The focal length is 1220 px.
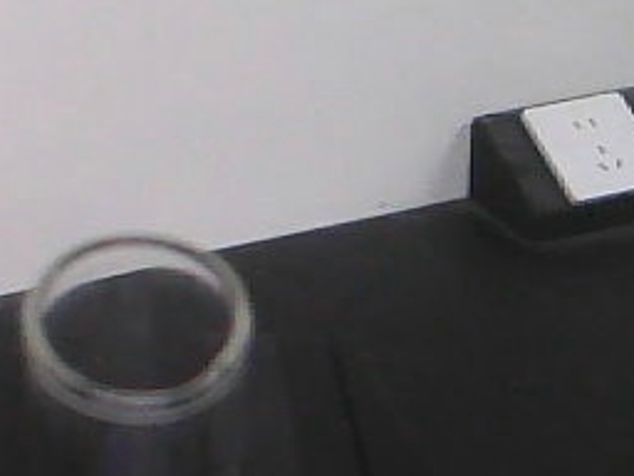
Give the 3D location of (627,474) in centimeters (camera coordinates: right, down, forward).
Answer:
(15.9, 12.2, 69.0)

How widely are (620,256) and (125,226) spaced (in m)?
0.35

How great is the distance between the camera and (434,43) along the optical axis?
0.91 meters

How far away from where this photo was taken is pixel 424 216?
3.129 feet

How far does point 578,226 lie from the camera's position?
92.1 centimetres

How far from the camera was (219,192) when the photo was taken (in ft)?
2.91

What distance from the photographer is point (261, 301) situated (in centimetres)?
84.3

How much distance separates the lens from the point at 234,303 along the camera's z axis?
3.86 inches

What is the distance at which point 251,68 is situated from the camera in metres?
0.85

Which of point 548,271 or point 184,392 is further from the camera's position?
point 548,271

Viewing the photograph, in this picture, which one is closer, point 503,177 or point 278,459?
point 278,459

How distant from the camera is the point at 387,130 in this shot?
92.6cm

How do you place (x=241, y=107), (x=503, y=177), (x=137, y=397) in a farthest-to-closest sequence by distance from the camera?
(x=503, y=177) → (x=241, y=107) → (x=137, y=397)

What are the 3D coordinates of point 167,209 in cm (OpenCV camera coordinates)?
(-10.7, -2.0, 87.4)

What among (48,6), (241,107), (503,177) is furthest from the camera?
(503,177)

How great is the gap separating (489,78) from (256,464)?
2.851ft

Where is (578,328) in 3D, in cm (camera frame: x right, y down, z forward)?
(16.1, 5.5, 81.5)

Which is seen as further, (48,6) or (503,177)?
(503,177)

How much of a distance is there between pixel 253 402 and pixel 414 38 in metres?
0.82

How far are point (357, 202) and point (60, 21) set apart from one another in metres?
0.28

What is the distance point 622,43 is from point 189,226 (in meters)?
0.37

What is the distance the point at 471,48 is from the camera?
0.93 m

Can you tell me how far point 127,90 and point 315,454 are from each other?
2.434 ft
